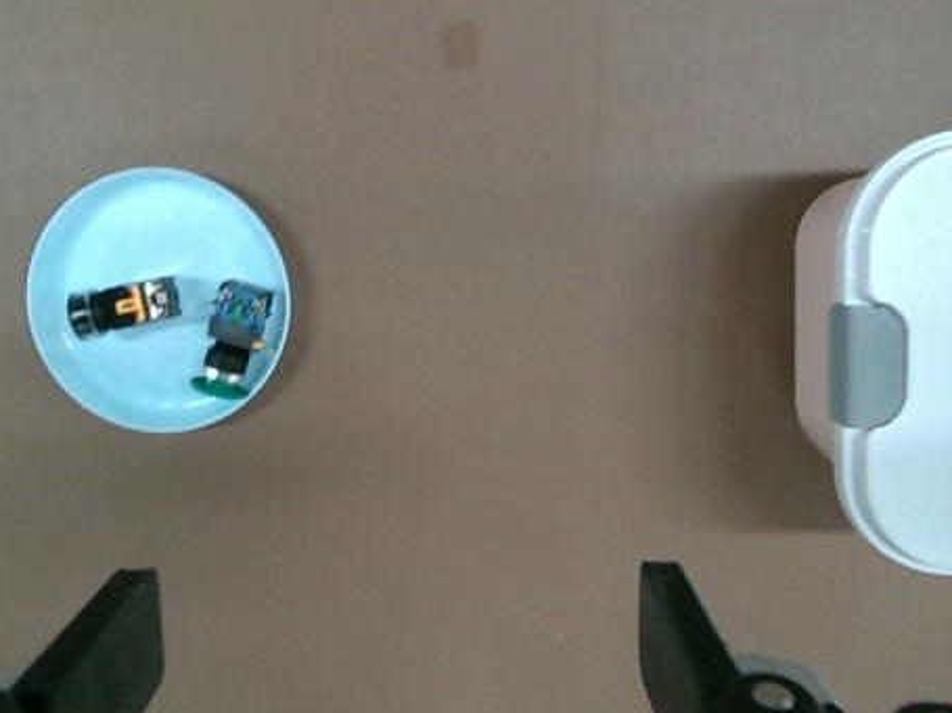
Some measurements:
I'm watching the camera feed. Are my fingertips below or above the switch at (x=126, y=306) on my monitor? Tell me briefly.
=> In the camera image, the fingertips are below the switch at (x=126, y=306).
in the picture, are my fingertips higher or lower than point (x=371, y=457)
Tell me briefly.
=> In the picture, the fingertips appear lower than point (x=371, y=457).
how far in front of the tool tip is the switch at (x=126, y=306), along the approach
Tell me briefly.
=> The approach-axis offset between the TCP and the switch at (x=126, y=306) is 39.2 centimeters.
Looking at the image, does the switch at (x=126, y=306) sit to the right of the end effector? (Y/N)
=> N
